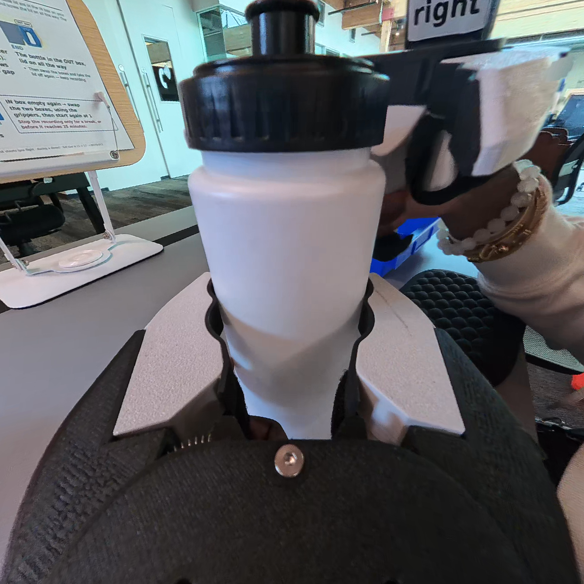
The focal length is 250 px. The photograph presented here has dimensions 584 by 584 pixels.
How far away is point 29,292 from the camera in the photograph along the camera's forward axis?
35.4cm

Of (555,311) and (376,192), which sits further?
(555,311)

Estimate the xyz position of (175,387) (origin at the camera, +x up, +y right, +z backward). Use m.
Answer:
(-0.026, -0.032, -0.068)

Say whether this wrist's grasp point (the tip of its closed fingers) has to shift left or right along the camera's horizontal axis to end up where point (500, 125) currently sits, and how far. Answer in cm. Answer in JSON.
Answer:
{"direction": "right", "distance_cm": 4.3}

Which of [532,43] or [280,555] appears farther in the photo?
[532,43]

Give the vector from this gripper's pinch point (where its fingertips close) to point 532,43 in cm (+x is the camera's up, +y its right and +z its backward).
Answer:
(426.6, 414.5, -407.5)

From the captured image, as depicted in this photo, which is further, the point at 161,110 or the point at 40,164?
the point at 161,110

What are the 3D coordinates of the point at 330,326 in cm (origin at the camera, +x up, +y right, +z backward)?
(-1.3, 1.5, -9.5)

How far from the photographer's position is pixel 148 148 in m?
4.263

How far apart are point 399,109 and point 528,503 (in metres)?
0.140

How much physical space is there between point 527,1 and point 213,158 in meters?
7.703

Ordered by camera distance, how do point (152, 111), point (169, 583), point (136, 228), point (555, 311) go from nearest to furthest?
1. point (169, 583)
2. point (555, 311)
3. point (136, 228)
4. point (152, 111)

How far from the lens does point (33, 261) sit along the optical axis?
1.431 ft

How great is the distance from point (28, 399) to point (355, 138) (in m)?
0.326

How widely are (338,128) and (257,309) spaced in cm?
5.9

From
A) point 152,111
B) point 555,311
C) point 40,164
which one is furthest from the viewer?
point 152,111

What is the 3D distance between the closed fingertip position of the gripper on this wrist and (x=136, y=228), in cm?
58.0

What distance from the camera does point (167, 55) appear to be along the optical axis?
4090mm

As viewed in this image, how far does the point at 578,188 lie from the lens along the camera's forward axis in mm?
3195

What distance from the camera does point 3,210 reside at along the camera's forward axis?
47.61 inches

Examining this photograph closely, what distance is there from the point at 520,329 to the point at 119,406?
0.334m

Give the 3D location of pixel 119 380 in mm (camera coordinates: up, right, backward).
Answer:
(-25, -49, -70)

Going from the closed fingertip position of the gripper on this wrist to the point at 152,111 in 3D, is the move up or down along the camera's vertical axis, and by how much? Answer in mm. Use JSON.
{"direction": "up", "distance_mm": 3044}

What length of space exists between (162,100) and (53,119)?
5.286 m

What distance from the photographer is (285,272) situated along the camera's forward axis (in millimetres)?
77

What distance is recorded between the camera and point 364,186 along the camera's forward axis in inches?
2.76

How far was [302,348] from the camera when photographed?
9.7cm
